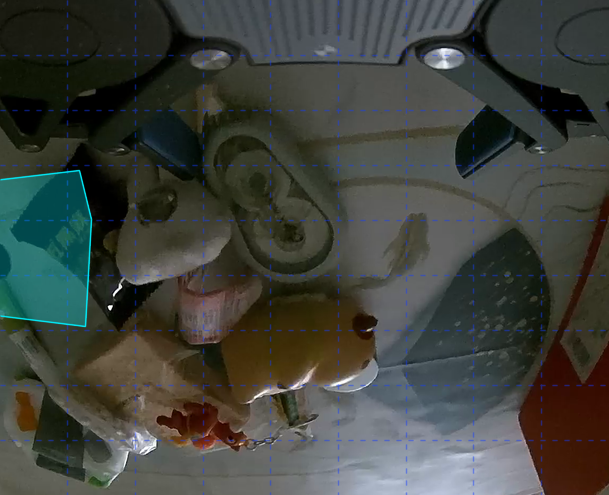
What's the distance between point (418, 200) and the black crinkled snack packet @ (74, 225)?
Approximately 0.157 meters
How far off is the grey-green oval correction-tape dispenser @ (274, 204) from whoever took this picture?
Approximately 0.172 meters
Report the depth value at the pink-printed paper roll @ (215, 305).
Approximately 0.165 meters
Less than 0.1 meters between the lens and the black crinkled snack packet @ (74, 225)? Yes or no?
No
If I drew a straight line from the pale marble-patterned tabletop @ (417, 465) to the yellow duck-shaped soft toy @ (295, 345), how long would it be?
Approximately 0.237 meters
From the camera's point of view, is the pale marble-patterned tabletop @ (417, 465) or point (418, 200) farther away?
The pale marble-patterned tabletop @ (417, 465)
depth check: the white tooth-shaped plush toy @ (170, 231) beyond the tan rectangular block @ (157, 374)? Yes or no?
No
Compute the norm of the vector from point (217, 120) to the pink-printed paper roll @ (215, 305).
Approximately 0.076 meters
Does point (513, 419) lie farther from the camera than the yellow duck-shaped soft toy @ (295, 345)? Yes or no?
Yes
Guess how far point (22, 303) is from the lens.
Approximately 0.220 meters
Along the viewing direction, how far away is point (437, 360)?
Approximately 0.239 meters
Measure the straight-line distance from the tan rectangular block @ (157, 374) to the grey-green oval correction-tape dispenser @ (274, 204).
Approximately 0.126 meters
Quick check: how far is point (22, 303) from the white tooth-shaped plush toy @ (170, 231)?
Approximately 0.161 meters
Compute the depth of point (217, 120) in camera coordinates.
Approximately 0.151 meters
